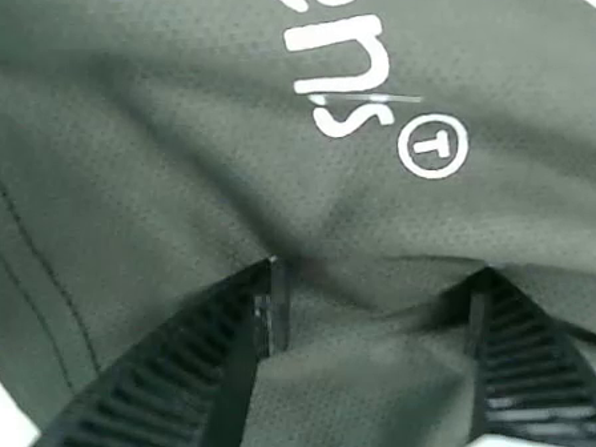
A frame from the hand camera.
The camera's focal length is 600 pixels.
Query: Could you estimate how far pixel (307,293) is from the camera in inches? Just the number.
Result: 5.1
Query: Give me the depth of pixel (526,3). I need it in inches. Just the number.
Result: 3.8
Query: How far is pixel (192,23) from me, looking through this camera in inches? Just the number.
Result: 3.6
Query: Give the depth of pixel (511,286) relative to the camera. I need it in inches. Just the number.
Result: 4.6
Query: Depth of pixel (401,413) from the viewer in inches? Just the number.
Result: 5.3
